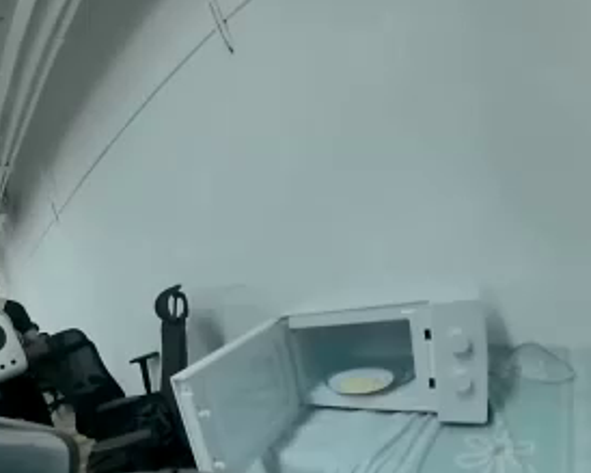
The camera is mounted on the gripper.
Pixel (x=305, y=353) has a depth from the camera of 0.81 meters.
The depth of pixel (x=221, y=130) is 1.33 meters.
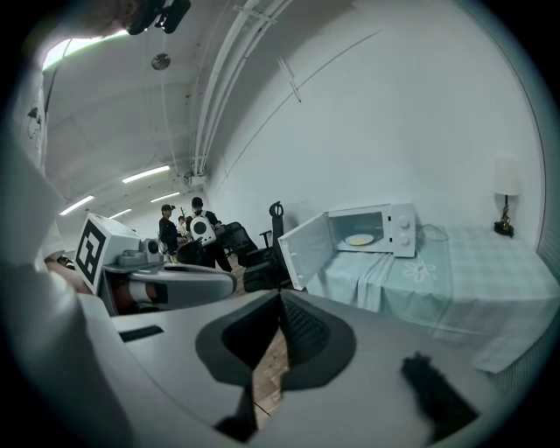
Pixel (x=163, y=168) has a depth from the camera of 2.22 meters.
The depth of pixel (x=304, y=129) is 1.04 meters.
